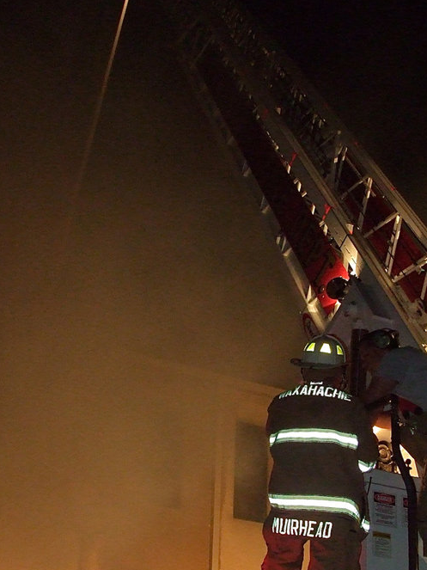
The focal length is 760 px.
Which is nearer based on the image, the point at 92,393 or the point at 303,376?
the point at 303,376

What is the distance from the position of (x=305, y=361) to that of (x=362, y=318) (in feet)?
5.85

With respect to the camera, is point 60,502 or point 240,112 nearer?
point 240,112

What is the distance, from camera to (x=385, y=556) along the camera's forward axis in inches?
161

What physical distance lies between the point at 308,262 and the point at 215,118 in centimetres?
283

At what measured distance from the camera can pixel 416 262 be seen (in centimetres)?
593

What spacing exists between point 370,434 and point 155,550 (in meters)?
8.94

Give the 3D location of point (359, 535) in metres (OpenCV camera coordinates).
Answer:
(0.69, 1.18, 3.48)

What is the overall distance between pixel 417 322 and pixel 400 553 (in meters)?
2.05

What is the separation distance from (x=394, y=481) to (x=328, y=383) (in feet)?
2.32

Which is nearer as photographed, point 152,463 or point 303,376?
point 303,376

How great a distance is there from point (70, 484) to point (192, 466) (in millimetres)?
2121

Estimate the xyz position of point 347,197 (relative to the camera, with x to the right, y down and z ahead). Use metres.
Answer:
(1.19, -0.77, 6.86)

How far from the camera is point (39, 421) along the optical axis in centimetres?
1245

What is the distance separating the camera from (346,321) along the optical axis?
598 centimetres

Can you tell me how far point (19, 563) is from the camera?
37.4ft

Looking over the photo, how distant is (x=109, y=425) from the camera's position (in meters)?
12.6

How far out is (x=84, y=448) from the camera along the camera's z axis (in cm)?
1212

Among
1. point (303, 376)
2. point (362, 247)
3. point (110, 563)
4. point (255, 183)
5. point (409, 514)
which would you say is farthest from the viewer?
point (110, 563)

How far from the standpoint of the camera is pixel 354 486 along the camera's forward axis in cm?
353

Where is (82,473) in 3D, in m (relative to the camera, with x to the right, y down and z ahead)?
(-2.08, 2.99, 11.92)

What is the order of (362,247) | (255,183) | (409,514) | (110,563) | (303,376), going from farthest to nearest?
1. (110,563)
2. (255,183)
3. (362,247)
4. (303,376)
5. (409,514)

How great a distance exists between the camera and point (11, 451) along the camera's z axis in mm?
12099
